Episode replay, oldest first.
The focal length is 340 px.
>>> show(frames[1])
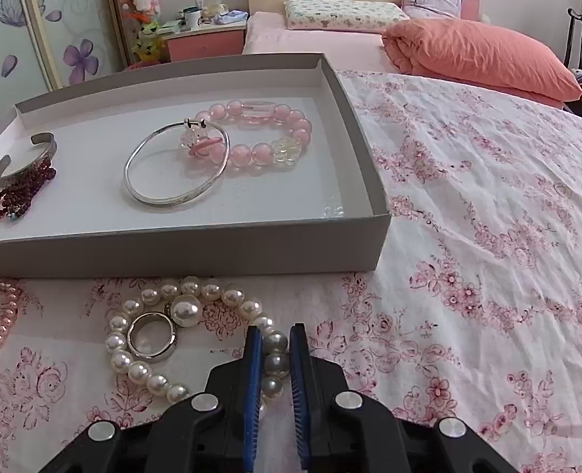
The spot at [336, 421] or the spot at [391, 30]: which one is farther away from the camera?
The spot at [391, 30]

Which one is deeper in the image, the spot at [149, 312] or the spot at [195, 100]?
The spot at [195, 100]

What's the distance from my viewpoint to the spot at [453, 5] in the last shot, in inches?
59.9 inches

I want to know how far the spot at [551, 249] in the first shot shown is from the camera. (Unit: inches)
6.2 inches

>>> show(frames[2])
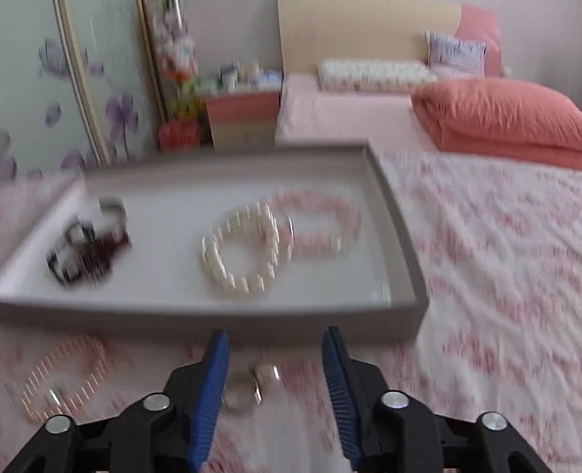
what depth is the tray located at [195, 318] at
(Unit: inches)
6.4 inches

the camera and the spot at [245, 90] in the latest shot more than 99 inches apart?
No

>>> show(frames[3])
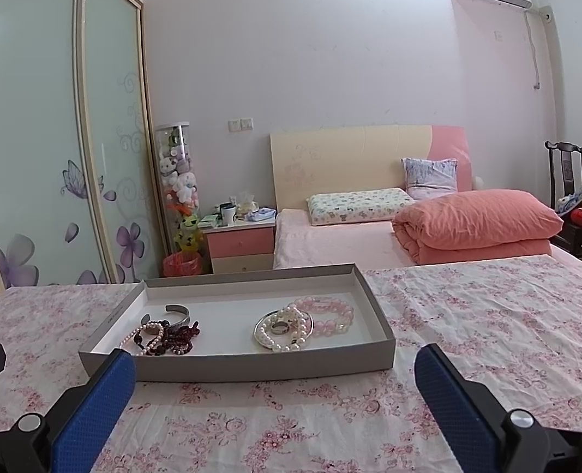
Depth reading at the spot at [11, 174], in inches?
37.1 inches

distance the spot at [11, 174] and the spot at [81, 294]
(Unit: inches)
34.3 inches

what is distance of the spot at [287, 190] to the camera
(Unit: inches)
91.5 inches

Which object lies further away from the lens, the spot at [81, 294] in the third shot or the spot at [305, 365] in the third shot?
The spot at [81, 294] in the third shot

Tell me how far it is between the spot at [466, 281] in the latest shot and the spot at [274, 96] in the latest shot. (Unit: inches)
82.8 inches

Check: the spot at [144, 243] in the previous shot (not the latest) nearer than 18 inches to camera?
Yes

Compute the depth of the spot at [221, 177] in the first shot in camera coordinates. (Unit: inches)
7.6 inches

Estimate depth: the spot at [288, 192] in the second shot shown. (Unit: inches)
11.4 inches

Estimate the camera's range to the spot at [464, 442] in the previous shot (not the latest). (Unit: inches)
2.5 inches

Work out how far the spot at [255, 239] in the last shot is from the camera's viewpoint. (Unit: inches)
83.6 inches

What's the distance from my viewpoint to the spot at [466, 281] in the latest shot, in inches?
18.1 inches

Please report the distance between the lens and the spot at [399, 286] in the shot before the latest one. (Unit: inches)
8.0 inches

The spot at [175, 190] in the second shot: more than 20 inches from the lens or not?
No

